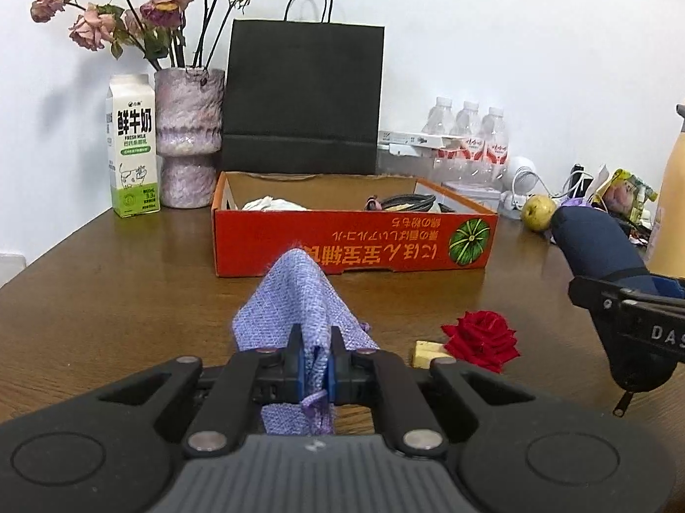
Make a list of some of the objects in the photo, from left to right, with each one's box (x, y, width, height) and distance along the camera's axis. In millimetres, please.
dried pink rose: [69, 4, 47, 47]; 377 mm
milk carton: [106, 74, 54, 143]; 489 mm
dried pink rose: [140, 1, 42, 27]; 419 mm
red cardboard box: [212, 172, 285, 105]; 365 mm
black paper bag: [222, 20, 162, 155]; 556 mm
yellow sponge: [412, 340, 40, 29]; 244 mm
clear plastic bottle: [422, 97, 33, 38]; 665 mm
red rose: [442, 311, 78, 62]; 226 mm
clear plastic bottle: [454, 101, 31, 84]; 676 mm
clear plastic bottle: [482, 107, 27, 81]; 669 mm
yellow pear: [521, 195, 36, 37]; 583 mm

